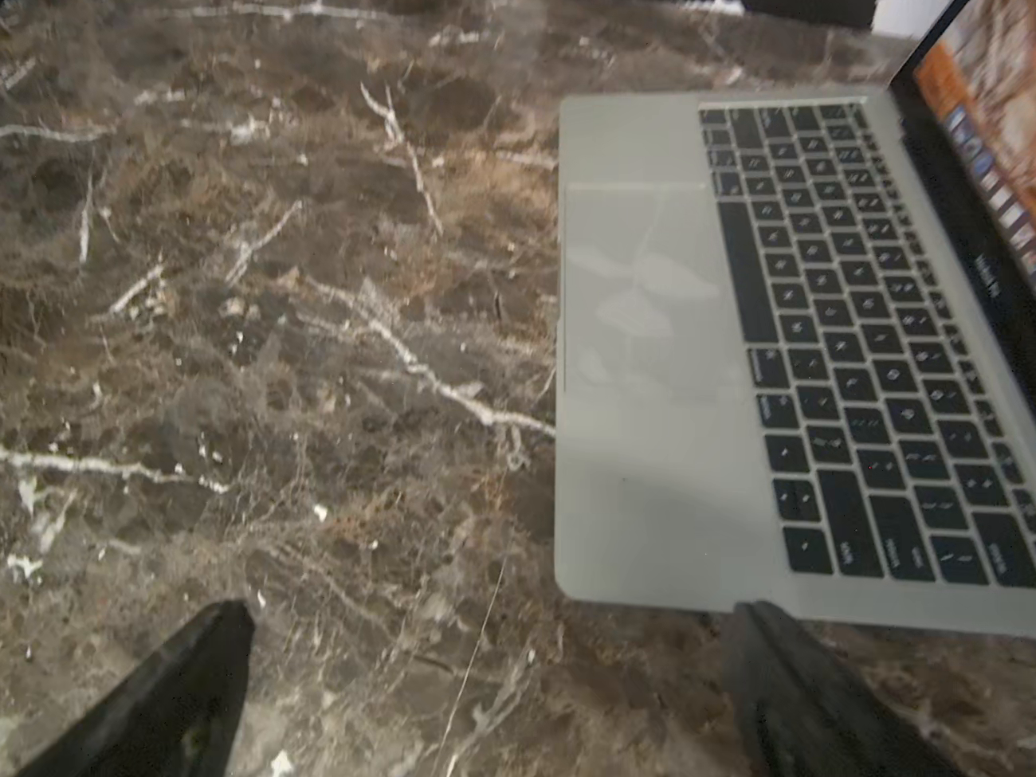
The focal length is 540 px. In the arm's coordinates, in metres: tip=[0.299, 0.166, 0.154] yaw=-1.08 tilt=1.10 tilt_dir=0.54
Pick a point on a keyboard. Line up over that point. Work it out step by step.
Keyboard: at (902, 496)
Where the gripper would land: (523, 686)
Error right in the image ≈ 0.163 m
Error up in the image ≈ 0.061 m
Image right, in the arm's axes = (cos(yaw), sin(yaw)) = (cos(-1.08), sin(-1.08)) = (0.471, -0.882)
Image up, in the arm's axes = (-sin(yaw), cos(yaw)) = (0.882, 0.471)
Move = error right × image right + error up × image up = 0.163 × (0.471, -0.882) + 0.061 × (0.882, 0.471) = (0.131, -0.115) m
Goal = tip + move = (0.299, 0.166) + (0.131, -0.115) = (0.430, 0.051) m
Length of the move = √(0.131² + (-0.115)²) = 0.174 m
Lined up before the move (within 0.02 m)? 0.174 ≥ 0.02, so no
